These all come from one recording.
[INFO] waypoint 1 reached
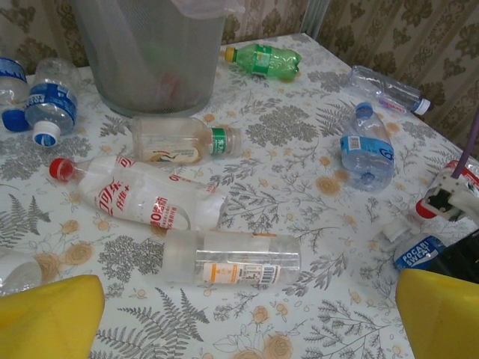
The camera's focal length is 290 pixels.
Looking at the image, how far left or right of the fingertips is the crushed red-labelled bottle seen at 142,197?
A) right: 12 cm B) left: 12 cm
B)
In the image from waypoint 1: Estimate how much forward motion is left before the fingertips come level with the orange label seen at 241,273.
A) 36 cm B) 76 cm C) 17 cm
C)
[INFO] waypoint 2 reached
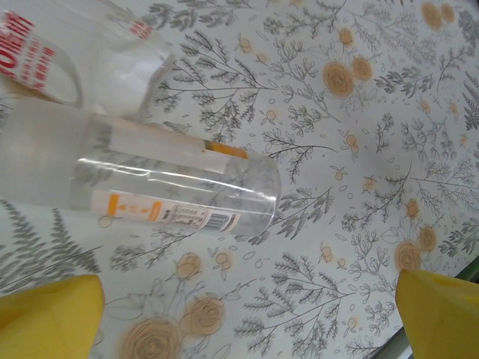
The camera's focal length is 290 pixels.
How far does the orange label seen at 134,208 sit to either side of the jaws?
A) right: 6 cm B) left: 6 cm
B)
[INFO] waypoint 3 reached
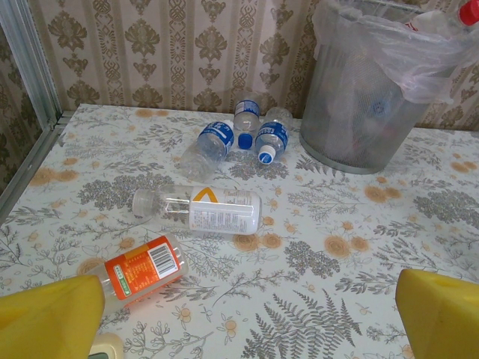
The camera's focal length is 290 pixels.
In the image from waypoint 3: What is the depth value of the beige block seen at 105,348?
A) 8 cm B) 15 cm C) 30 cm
C)
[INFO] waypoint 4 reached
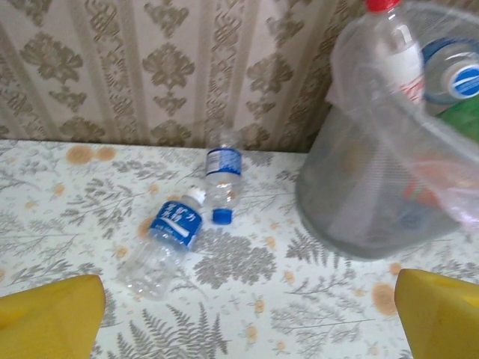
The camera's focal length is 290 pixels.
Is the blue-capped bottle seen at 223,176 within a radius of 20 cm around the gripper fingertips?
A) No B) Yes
A)
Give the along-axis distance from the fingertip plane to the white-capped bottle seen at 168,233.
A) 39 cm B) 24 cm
B)
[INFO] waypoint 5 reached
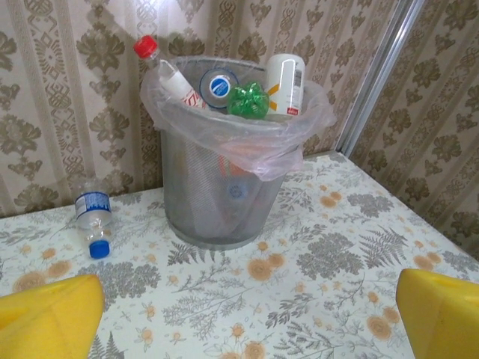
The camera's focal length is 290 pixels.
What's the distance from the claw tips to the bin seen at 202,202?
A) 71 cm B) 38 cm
B)
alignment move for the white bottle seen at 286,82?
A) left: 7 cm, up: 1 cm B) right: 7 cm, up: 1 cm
B)
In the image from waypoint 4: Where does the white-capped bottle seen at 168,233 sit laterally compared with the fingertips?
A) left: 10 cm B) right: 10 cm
A)
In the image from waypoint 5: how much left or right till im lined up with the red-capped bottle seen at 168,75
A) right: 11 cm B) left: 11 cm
B)
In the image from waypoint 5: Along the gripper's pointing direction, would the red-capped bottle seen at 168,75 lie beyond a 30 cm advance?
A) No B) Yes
B)
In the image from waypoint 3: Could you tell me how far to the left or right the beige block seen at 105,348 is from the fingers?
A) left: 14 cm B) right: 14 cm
A)
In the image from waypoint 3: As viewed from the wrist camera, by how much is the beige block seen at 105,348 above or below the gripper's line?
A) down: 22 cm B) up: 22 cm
A)
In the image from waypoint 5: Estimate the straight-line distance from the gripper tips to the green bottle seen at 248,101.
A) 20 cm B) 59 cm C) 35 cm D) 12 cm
C)
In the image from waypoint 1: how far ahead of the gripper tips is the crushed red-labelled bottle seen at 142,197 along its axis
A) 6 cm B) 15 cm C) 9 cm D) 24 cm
D)
